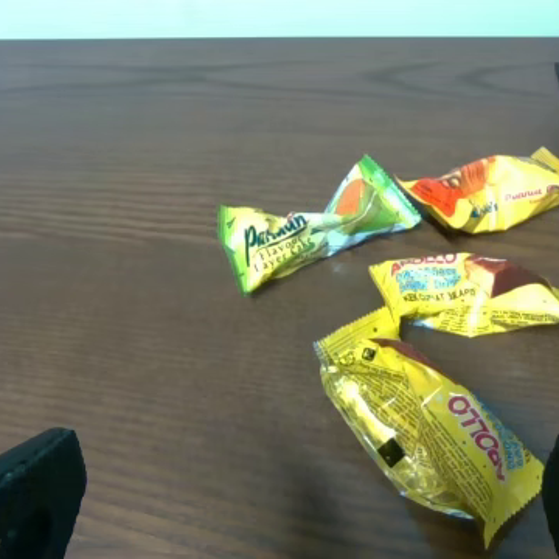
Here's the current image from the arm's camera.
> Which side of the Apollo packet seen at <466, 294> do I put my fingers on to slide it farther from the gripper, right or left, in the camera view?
Left
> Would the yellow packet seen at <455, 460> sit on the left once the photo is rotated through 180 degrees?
Yes
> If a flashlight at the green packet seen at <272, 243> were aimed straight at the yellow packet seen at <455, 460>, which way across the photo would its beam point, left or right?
Right
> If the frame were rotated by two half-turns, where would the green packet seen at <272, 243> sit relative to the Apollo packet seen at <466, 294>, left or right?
Left
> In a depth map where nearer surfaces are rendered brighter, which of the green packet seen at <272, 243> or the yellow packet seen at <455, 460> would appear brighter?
The yellow packet
